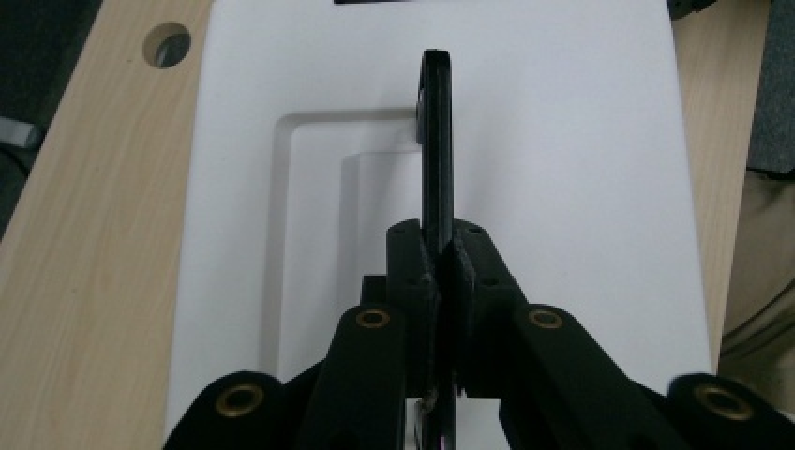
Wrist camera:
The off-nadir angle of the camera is 12 degrees.
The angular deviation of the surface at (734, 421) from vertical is 30 degrees.
